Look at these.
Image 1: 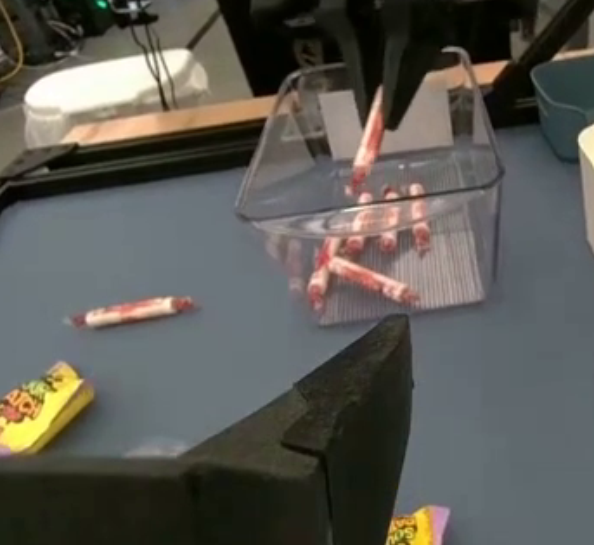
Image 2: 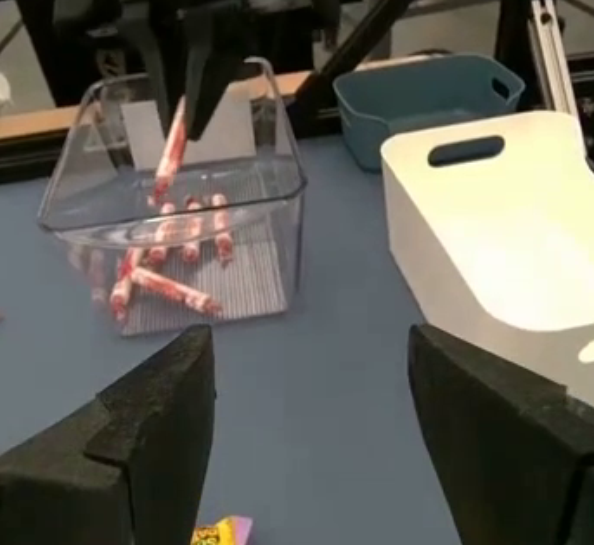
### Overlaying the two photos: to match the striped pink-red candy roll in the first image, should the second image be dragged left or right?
right

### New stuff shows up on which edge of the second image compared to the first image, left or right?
right

